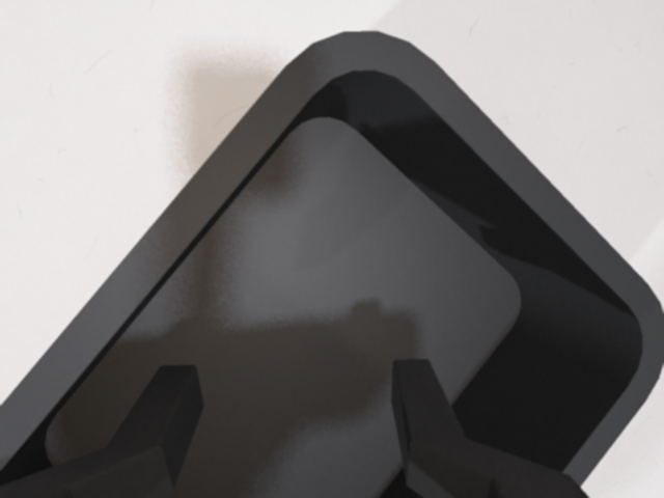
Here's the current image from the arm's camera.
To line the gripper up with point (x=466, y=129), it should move 3.9 cm right and 6.2 cm up.
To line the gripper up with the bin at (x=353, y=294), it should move 1.7 cm right and 0.2 cm up.
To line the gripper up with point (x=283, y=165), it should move 0.6 cm left and 4.5 cm up.
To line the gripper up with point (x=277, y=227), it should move 0.8 cm left and 2.6 cm up.
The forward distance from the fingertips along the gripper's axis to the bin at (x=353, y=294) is 4.1 cm.
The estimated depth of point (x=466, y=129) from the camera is 9.1 cm.
